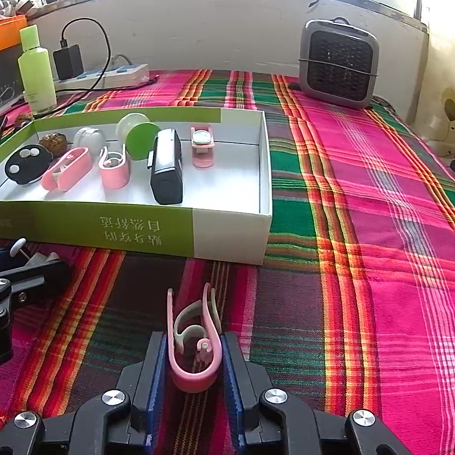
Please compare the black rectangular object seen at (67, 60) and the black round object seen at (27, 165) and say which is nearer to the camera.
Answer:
The black round object
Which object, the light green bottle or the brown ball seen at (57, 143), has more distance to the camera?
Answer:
The light green bottle
